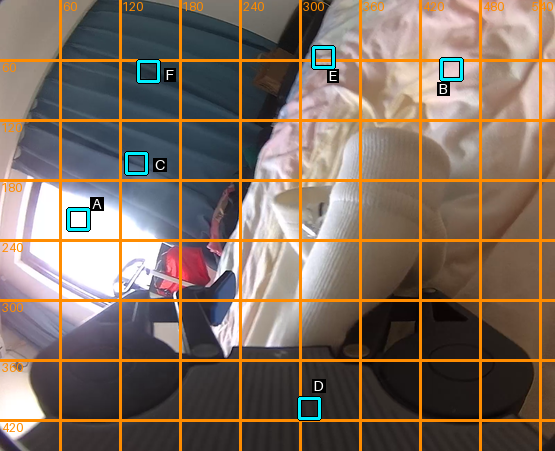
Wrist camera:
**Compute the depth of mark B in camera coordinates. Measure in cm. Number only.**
14.3

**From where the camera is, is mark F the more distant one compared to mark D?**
Yes

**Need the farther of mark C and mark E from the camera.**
mark C

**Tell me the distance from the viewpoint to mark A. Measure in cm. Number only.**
155.6

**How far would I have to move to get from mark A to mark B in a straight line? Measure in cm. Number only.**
223.2

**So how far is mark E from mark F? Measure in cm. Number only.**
150.8

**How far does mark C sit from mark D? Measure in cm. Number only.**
178.0

